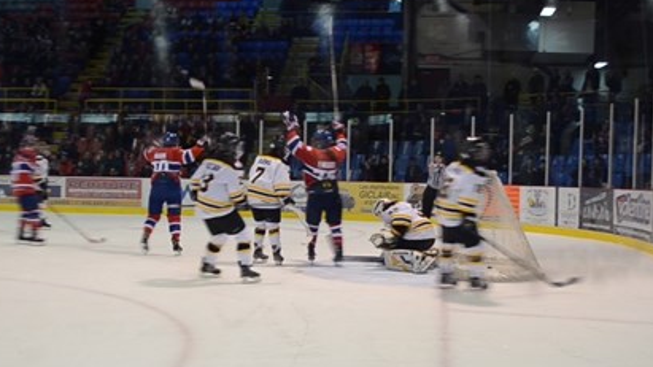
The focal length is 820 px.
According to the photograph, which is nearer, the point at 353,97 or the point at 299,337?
the point at 299,337

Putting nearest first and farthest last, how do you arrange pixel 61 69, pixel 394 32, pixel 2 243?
pixel 2 243, pixel 394 32, pixel 61 69

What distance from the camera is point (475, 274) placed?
21.5 feet

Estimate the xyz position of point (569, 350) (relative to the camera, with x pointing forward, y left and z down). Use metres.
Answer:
(4.31, -1.28, 0.88)

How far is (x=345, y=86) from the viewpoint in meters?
15.7

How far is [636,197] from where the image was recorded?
999 cm

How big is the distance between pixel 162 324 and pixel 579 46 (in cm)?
320

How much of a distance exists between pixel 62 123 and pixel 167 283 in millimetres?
9702

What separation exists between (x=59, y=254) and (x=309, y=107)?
7107 millimetres

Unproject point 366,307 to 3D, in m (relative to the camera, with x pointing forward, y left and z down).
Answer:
(5.75, -0.28, 0.87)

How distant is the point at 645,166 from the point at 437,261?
3.34m

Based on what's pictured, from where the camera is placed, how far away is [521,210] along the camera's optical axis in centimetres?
1278

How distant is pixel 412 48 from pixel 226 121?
435 centimetres

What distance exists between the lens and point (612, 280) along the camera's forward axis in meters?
7.76

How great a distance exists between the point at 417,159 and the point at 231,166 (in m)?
7.30

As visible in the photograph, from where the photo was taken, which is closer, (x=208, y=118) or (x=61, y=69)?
(x=208, y=118)

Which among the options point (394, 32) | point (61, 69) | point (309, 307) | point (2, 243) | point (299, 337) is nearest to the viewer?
point (299, 337)

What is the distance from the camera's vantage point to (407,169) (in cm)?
1391

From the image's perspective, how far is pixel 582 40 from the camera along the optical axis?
203 inches

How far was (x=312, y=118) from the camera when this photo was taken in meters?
14.6

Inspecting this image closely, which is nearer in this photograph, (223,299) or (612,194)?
(223,299)

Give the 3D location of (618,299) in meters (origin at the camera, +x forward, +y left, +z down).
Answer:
(6.11, -2.17, 0.86)

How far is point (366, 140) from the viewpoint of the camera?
1414cm
